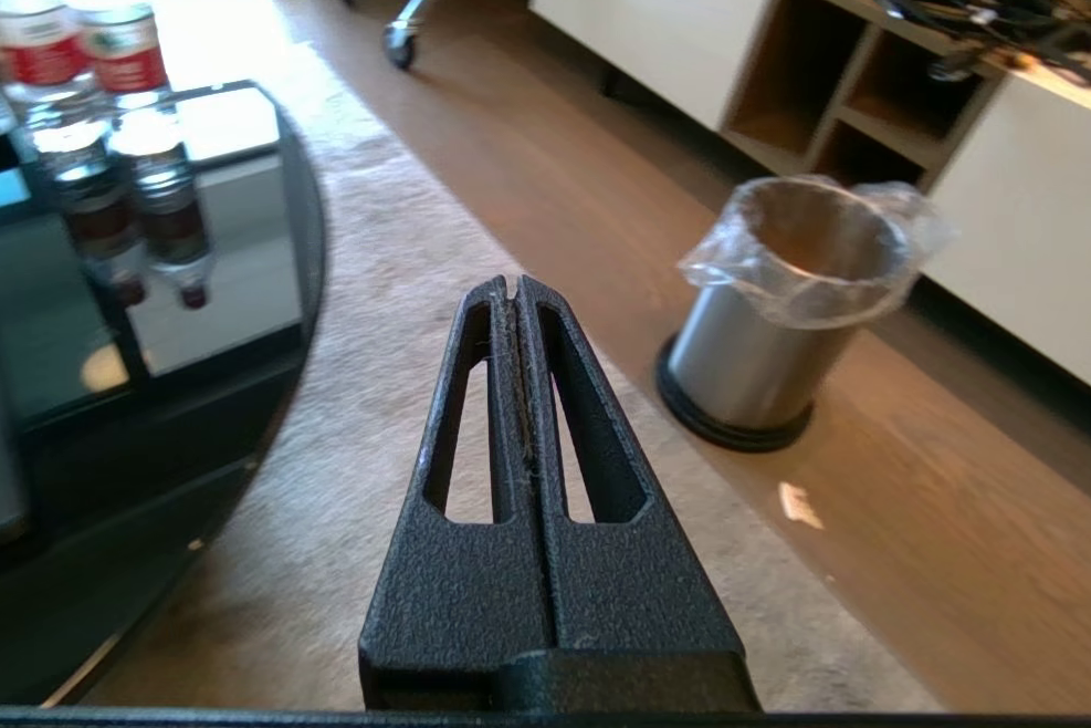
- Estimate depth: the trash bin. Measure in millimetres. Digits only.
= 761
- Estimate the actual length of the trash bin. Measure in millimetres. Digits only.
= 375
